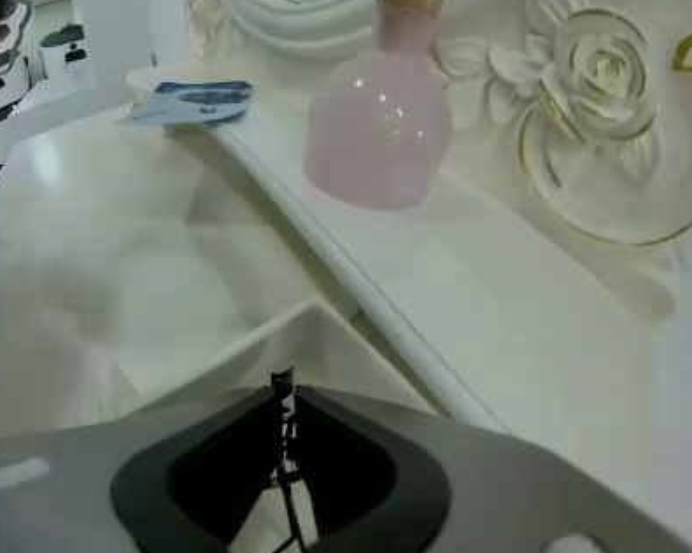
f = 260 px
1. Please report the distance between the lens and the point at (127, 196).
about 22.7 cm
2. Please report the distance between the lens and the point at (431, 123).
about 10.6 cm
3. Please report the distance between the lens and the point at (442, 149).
about 12.0 cm
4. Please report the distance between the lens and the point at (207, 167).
about 28.4 cm
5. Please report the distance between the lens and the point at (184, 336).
about 15.6 cm
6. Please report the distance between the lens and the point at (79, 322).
about 13.4 cm
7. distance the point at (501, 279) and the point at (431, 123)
about 7.8 cm
